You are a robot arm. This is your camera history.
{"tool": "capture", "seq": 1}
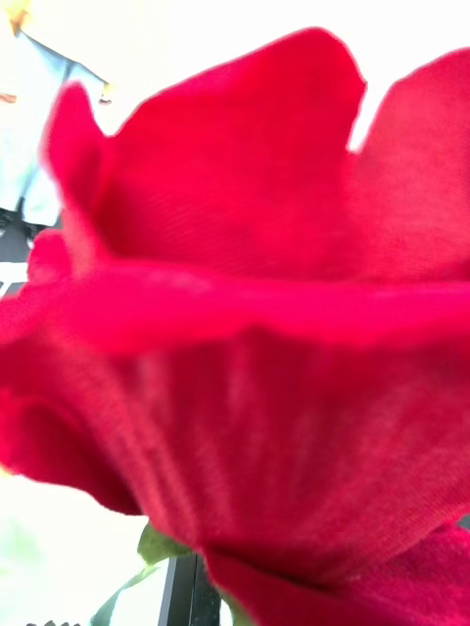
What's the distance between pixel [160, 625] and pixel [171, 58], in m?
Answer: Approx. 1.95 m.
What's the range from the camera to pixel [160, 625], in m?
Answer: Approx. 0.40 m.
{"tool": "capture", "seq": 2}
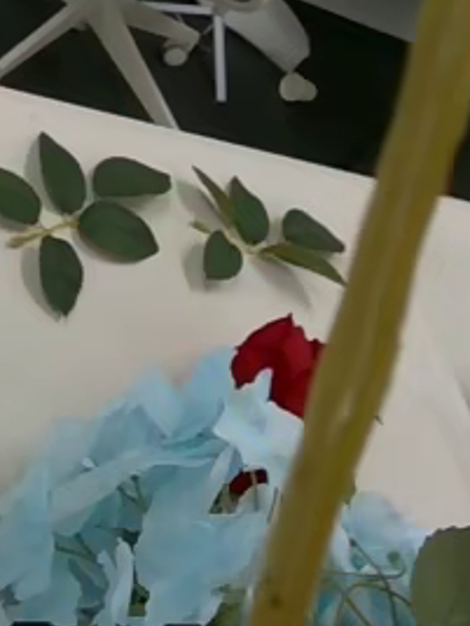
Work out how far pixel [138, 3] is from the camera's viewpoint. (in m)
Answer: Approx. 1.94 m.
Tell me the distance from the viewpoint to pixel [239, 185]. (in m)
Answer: Approx. 0.63 m.
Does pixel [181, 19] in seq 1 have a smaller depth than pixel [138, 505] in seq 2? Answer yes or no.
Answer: No.
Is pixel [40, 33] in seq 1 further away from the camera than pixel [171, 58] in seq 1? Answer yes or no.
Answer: No.
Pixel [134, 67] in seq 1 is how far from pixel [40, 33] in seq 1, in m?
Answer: Approx. 0.33 m.
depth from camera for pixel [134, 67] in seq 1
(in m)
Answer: Approx. 1.46 m.
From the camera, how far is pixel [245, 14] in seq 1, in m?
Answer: Approx. 1.66 m.
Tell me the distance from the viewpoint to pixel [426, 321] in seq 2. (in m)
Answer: Approx. 0.70 m.
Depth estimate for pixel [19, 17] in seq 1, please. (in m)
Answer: Approx. 1.26 m.
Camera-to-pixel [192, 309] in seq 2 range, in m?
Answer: Approx. 0.54 m.
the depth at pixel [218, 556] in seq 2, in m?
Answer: Approx. 0.30 m.
